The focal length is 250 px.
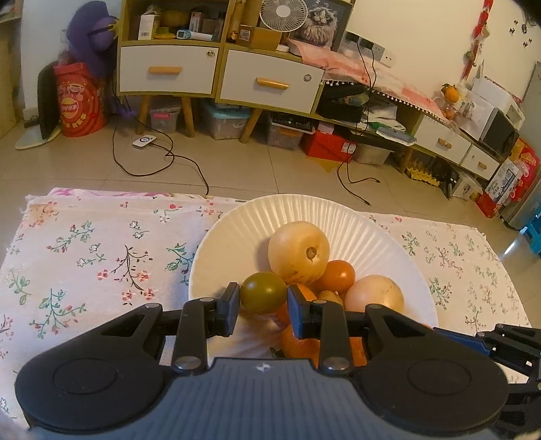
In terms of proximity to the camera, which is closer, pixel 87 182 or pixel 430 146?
pixel 87 182

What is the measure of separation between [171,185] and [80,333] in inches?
26.14

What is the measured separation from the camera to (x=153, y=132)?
3.016 feet

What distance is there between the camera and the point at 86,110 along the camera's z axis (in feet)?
2.54

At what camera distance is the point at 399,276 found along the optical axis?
0.698ft

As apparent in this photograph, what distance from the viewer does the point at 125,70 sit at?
0.67 meters

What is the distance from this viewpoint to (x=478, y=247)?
0.35m

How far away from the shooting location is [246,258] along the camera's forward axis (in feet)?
0.64

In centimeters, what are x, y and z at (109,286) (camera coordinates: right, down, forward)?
(-12.0, 4.3, 16.9)

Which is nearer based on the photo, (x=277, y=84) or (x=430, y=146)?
(x=277, y=84)

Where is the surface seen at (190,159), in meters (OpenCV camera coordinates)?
(-0.258, -0.257, 0.855)

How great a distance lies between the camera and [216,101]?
0.84 meters

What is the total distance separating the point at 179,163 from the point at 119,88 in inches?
15.46

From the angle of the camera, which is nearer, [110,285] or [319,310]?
[319,310]

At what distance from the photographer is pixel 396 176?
116.6cm

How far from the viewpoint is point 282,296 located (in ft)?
0.49

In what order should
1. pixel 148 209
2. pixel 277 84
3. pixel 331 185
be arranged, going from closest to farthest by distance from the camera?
1. pixel 148 209
2. pixel 277 84
3. pixel 331 185

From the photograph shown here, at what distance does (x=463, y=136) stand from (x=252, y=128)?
1172mm

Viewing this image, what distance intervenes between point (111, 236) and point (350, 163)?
110.5 centimetres

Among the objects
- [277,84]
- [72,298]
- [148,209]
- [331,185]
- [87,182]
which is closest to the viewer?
[72,298]

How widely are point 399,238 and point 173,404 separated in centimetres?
32.5

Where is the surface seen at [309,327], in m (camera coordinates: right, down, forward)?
(0.020, 0.042, 0.104)

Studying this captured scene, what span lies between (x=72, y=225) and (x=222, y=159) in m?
0.75
